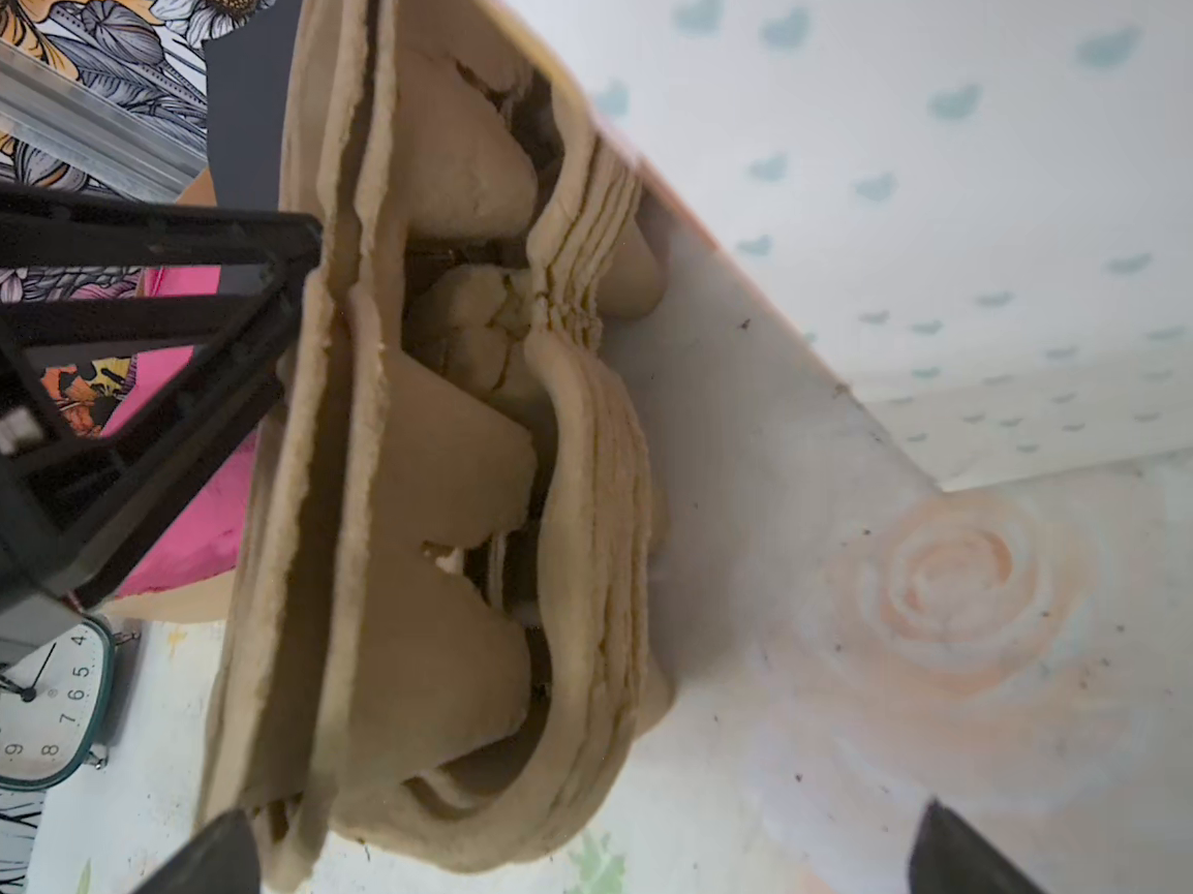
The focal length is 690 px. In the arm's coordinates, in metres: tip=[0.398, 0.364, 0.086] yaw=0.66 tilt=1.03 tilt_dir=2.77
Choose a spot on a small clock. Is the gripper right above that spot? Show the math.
Small clock: at (31, 705)
Going straight down, the gripper lands at: (805, 803)
Offset right in the picture: about -0.406 m
Offset up in the picture: about 0.028 m
Picture right, in the arm's axes = (cos(yaw), sin(yaw)) = (cos(0.66), sin(0.66)) = (0.790, 0.613)
Picture up, in the arm's axes = (-sin(yaw), cos(yaw)) = (-0.613, 0.790)
Move = offset right * picture right + offset up * picture up = -0.406 * (0.790, 0.613) + 0.028 * (-0.613, 0.790) = (-0.338, -0.227) m
New position = tip + move = (0.398, 0.364) + (-0.338, -0.227) = (0.060, 0.137) m
Distance to move = sqrt((-0.338)^2 + (-0.227)^2) = 0.407 m
Lined up (within 0.02 m)? 0.407 >= 0.02, so no
